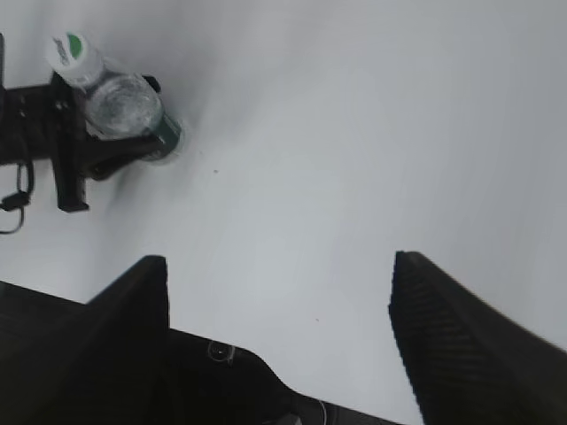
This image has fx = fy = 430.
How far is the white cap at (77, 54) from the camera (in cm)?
30.7
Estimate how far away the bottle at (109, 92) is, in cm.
36.5
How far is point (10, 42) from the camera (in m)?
0.532
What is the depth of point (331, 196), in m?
0.436
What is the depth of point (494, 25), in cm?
43.4
